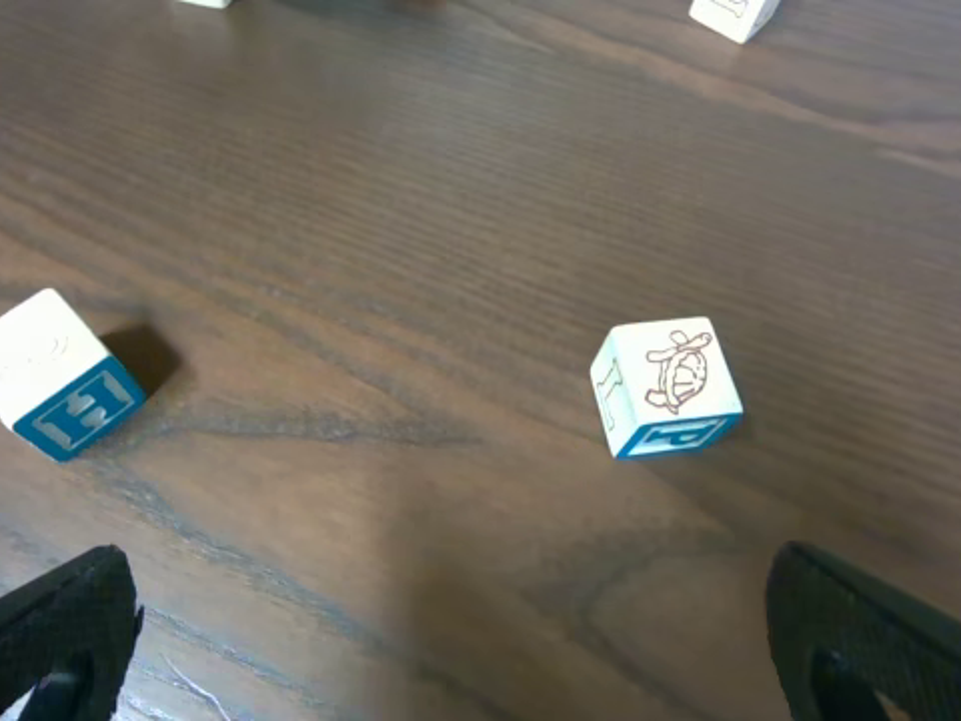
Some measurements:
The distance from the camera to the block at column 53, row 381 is 16.7cm.
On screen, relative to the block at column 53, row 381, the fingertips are lower.
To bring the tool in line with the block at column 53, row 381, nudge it left.
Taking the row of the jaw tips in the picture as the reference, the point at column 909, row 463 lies above it.
